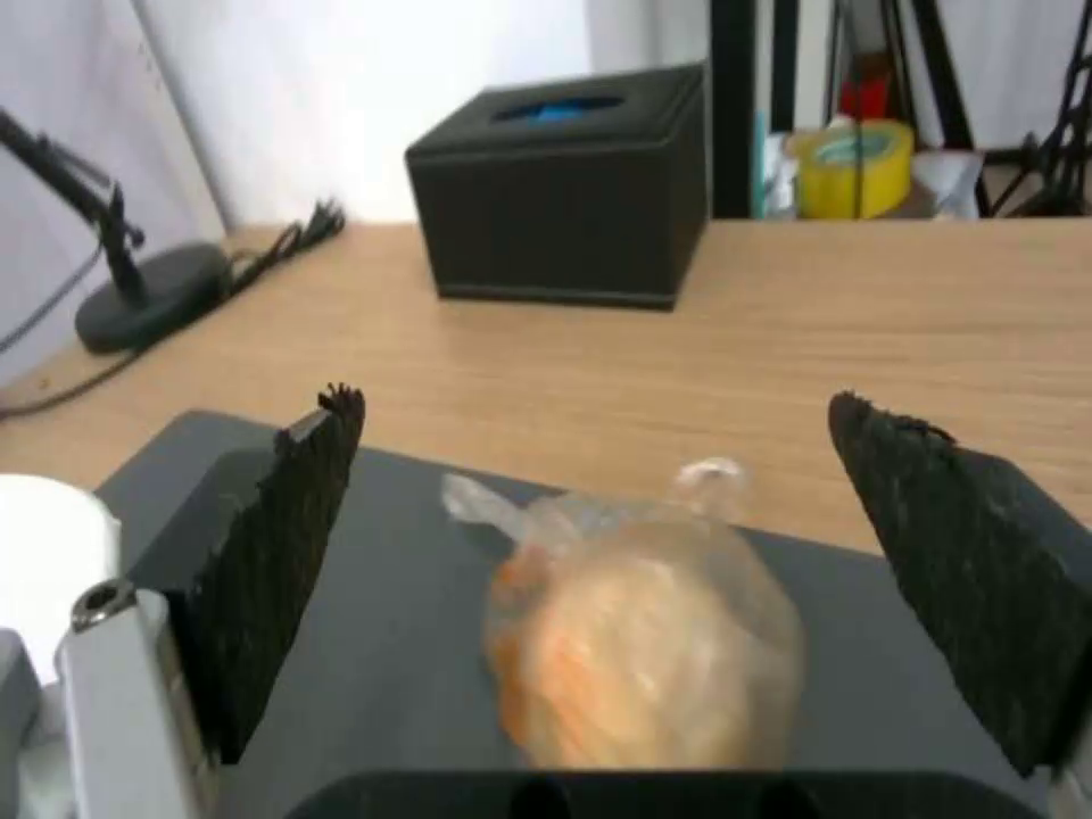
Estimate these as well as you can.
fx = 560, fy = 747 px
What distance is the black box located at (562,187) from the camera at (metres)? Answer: Estimated at 0.385 m.
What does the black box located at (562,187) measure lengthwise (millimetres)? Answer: 228 mm end to end.
